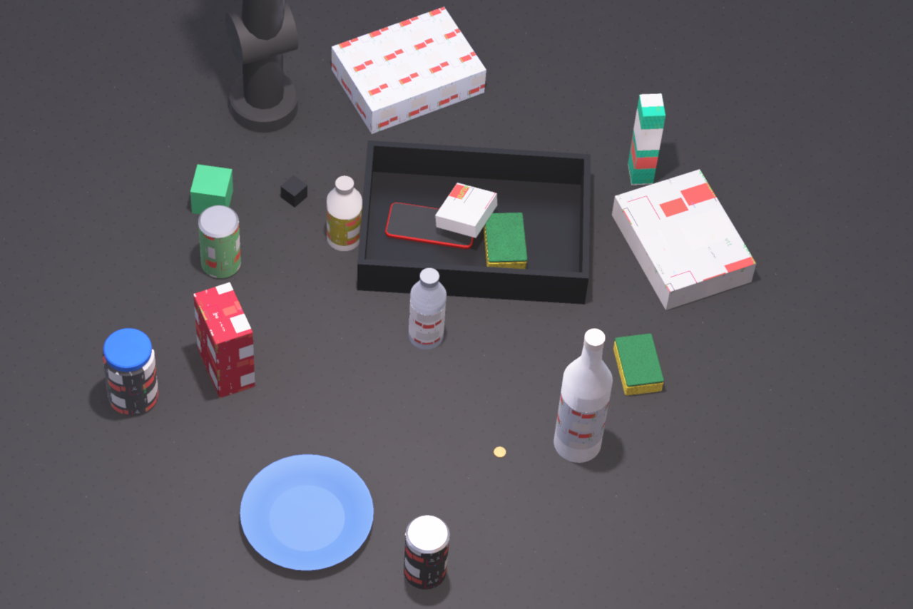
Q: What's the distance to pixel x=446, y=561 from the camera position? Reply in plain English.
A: It's roughly 3.62 m from the lens.
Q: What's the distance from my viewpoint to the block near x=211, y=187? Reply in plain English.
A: Looks like 4.01 m.
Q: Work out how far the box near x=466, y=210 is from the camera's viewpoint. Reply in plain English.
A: It's roughly 4.00 m from the lens.
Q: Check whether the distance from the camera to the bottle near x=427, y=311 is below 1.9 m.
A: no
